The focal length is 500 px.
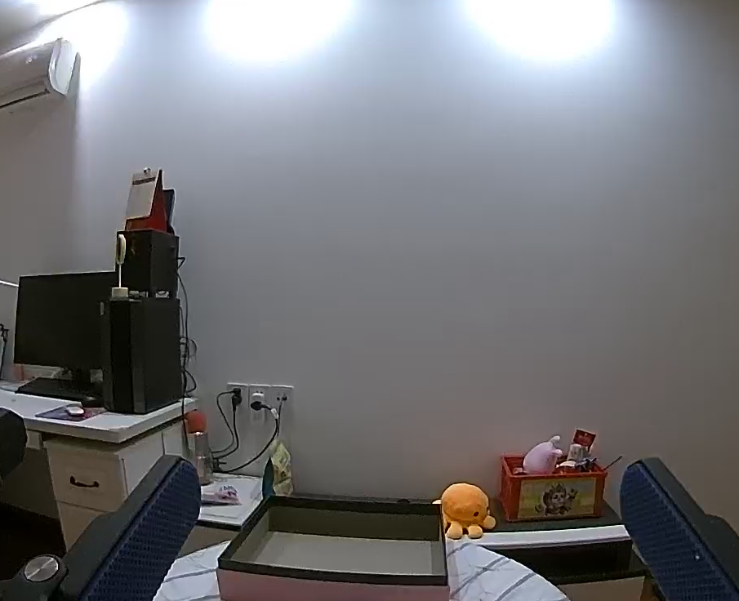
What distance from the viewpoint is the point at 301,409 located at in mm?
1700

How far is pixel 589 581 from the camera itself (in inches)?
46.87

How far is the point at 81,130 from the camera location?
1.850 metres

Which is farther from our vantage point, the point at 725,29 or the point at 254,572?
the point at 725,29

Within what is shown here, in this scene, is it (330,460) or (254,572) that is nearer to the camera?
(254,572)

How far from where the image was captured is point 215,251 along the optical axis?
174.9cm

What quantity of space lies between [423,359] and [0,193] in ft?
6.905

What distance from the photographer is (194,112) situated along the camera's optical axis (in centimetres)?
178.1

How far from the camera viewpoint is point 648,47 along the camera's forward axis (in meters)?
1.598

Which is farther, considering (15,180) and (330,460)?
(15,180)

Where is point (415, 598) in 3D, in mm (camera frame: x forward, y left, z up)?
(496, -47, -335)

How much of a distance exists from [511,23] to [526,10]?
0.096 metres

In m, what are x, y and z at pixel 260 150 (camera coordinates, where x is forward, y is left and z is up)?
(1.743, 0.400, 0.541)

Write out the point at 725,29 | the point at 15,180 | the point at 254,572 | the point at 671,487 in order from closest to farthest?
the point at 671,487, the point at 254,572, the point at 725,29, the point at 15,180

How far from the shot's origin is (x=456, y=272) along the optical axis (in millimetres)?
1658

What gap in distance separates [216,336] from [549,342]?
1.159 m

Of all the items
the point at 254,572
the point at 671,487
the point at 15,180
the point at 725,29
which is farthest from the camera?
the point at 15,180

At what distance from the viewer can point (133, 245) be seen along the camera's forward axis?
1488 millimetres

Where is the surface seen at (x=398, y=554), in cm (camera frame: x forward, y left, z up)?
(66.1, -3.7, -36.4)

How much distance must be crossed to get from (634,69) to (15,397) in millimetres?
2646

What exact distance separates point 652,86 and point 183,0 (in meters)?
1.976

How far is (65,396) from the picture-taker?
5.082 ft

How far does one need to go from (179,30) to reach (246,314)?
1.256m
